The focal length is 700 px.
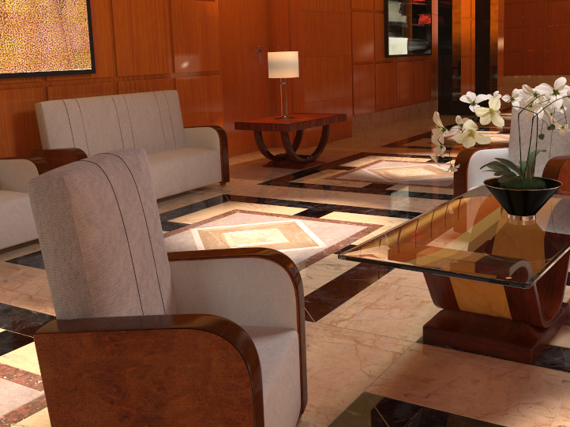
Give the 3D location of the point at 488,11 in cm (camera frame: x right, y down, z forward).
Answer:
(364, -362, 1222)

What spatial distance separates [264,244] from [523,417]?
8.24 feet

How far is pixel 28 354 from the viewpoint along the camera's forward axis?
10.2 ft

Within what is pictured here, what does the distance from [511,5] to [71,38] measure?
20199 millimetres

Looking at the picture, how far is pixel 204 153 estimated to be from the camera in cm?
647

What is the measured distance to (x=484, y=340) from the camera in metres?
2.89

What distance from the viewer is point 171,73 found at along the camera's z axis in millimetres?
7139

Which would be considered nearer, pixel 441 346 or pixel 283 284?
pixel 283 284

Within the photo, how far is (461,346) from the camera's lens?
296 cm

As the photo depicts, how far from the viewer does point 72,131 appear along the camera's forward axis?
5.69 meters

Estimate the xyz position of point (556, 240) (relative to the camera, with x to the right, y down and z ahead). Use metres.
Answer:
(1.06, 0.10, 2.73)

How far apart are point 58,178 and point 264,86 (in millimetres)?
7522

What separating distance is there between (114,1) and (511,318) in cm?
488

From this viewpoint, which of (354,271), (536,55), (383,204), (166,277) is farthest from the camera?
(536,55)

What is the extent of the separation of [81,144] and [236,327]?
4.36 meters

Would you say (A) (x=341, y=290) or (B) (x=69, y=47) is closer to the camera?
(A) (x=341, y=290)

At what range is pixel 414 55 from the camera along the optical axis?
40.1 feet

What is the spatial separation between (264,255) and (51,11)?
4.29m

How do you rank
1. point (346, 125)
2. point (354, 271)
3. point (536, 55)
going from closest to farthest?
1. point (354, 271)
2. point (346, 125)
3. point (536, 55)

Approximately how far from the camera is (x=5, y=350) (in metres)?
3.16

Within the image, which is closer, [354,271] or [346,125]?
[354,271]

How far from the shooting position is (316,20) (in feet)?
30.0

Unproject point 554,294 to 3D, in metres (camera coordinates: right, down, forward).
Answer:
(1.21, 0.36, 3.13)
